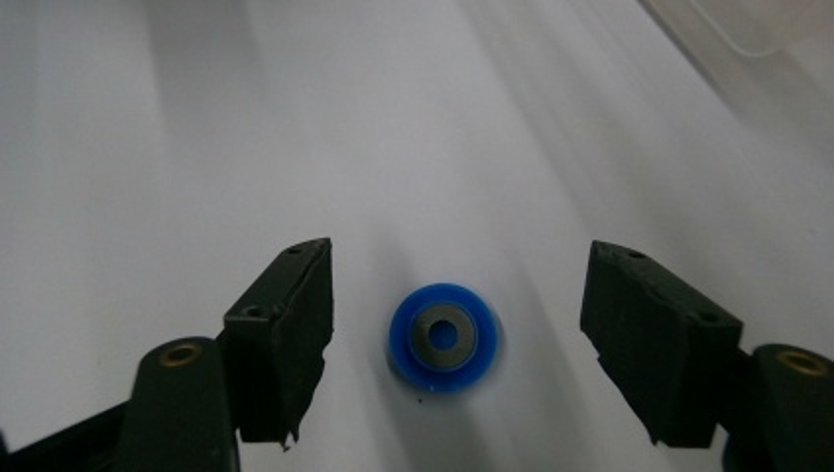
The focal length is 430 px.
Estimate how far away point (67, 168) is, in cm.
15.0
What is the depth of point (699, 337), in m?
0.062
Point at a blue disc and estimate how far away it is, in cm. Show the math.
Location: (443, 327)
Edges: (390, 337), (498, 337)
Apparent span = 498 - 390 = 108 px
Physical span ≈ 2.9 cm
Distance from the camera = focal length × physical span / apparent span = 430 × 2.9 / 108 = 11.5 cm
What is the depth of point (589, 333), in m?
0.100
